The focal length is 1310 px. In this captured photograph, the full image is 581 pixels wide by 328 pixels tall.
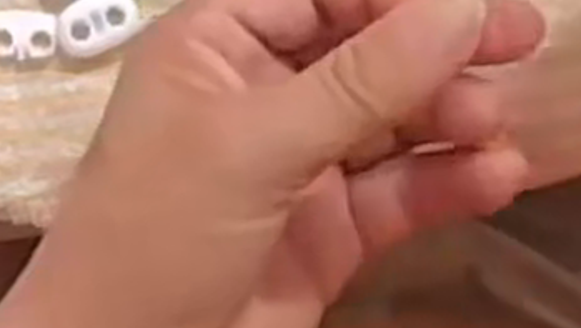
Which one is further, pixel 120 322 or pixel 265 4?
pixel 265 4

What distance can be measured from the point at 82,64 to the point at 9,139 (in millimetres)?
28

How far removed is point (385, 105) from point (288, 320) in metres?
0.074

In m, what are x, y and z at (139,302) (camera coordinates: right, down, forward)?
(-0.032, 0.030, 0.280)

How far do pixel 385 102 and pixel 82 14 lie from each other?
0.343ft

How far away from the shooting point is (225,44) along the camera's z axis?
31.1 cm

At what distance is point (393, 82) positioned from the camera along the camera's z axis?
27.9 cm

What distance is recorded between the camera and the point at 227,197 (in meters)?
0.275

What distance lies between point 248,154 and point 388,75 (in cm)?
3.4

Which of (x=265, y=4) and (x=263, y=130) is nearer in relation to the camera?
(x=263, y=130)

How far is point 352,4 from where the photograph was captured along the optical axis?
31.1 cm

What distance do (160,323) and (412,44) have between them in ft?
0.263

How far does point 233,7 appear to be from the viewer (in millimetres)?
312

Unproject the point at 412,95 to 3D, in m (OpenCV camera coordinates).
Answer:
(0.025, -0.014, 0.279)

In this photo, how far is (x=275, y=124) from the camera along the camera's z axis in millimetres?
273

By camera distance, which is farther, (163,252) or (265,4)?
(265,4)

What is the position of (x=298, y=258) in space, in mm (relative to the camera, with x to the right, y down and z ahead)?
(2, 24, 329)

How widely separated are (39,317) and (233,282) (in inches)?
1.76

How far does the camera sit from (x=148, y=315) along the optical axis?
281 millimetres

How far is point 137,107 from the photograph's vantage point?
0.300 metres

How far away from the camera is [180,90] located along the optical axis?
0.979ft
